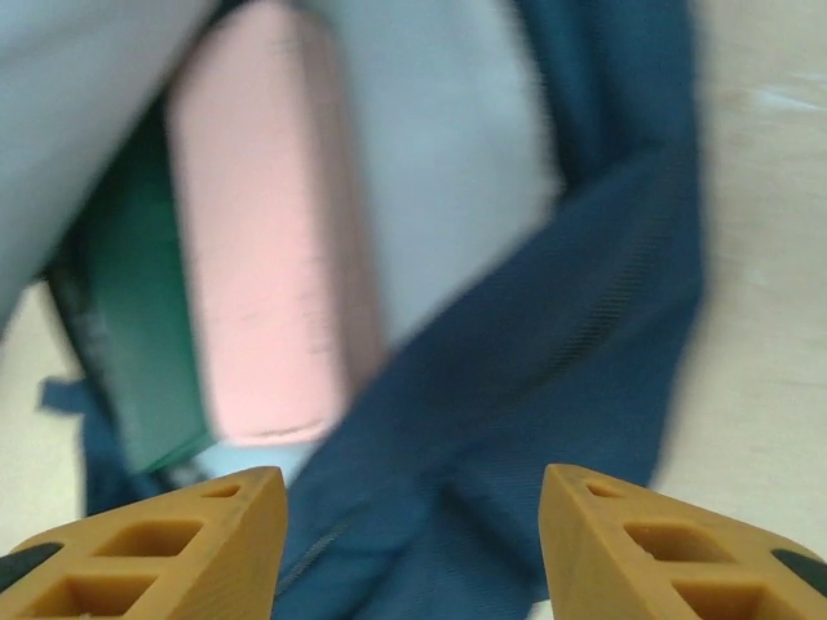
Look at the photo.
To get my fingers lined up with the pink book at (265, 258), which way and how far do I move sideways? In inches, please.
2.1 in to the left
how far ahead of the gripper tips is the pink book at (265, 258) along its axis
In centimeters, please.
10.1 cm
